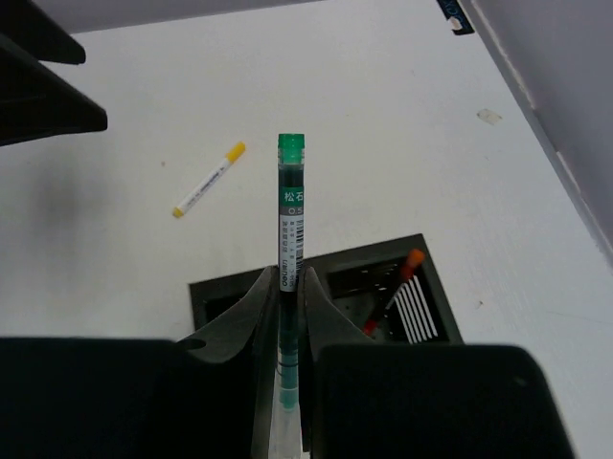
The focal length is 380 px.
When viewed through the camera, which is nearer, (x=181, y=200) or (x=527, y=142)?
(x=181, y=200)

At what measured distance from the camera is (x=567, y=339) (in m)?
0.41

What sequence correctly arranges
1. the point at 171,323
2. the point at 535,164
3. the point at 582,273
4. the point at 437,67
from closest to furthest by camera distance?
the point at 171,323, the point at 582,273, the point at 535,164, the point at 437,67

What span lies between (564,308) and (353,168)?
29.0cm

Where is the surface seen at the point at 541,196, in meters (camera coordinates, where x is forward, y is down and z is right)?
(0.470, -0.049, 0.297)

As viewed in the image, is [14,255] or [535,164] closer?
[14,255]

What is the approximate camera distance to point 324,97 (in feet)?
1.69

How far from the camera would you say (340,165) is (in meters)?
0.47

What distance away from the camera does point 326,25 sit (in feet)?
1.86

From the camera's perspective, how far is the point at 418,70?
54.0 centimetres

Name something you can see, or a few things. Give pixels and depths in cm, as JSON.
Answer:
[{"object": "green pen", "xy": [292, 191], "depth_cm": 13.6}, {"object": "orange-tipped pen", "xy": [393, 288], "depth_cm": 30.2}, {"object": "black organiser", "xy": [383, 251], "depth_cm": 29.5}]

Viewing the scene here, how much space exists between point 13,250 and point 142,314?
0.17m

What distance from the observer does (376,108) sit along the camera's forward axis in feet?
1.67

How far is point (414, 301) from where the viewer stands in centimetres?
31.7

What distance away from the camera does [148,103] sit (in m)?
0.50

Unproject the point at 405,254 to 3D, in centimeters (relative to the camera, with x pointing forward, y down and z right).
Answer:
(29.5, 1.6, 7.7)

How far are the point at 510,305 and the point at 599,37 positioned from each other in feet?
1.08

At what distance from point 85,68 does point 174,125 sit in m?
0.17
